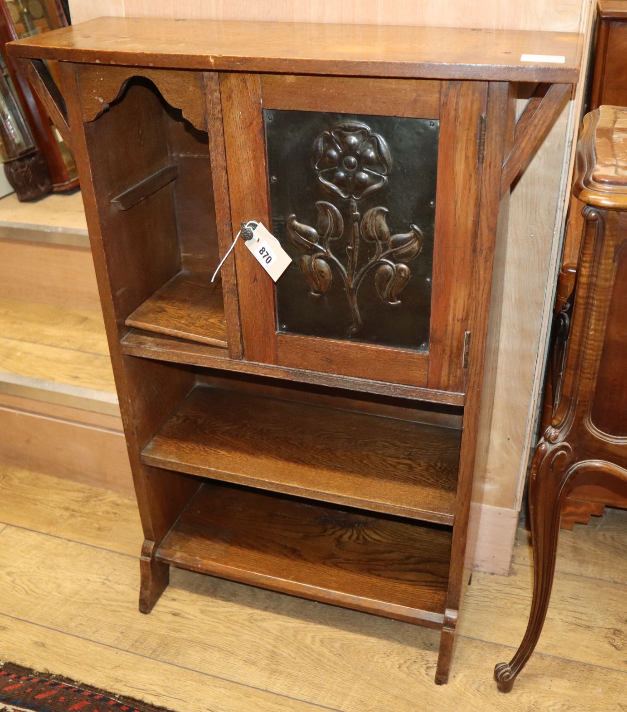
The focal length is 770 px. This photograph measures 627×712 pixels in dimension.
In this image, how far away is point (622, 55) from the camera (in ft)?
5.42

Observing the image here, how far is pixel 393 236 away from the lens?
44.8 inches

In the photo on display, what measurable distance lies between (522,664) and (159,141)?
119 cm

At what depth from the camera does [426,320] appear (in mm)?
1191

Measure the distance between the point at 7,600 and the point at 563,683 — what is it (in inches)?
46.5

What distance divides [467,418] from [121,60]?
753 millimetres

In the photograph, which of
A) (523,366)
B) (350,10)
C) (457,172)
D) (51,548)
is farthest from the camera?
(51,548)

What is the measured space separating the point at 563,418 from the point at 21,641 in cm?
120

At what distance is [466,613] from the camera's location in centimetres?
166

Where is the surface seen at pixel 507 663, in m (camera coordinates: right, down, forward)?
(0.37, 0.58, 1.47)

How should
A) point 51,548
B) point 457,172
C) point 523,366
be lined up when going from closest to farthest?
point 457,172
point 523,366
point 51,548

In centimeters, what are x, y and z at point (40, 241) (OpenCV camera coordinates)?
(-72, -30, 203)

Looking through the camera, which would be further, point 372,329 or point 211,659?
point 211,659

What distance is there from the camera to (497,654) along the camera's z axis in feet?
5.11

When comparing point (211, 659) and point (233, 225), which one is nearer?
point (233, 225)

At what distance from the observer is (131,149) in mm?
1373

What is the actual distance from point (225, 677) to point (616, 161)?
1175mm

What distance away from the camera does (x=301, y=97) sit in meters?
1.08

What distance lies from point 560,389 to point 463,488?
255 millimetres

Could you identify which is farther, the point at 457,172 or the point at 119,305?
the point at 119,305

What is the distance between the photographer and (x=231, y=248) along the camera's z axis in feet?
4.03

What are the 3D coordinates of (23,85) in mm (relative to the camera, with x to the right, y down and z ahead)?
(-770, -717, 2053)

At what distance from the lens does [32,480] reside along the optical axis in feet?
6.75
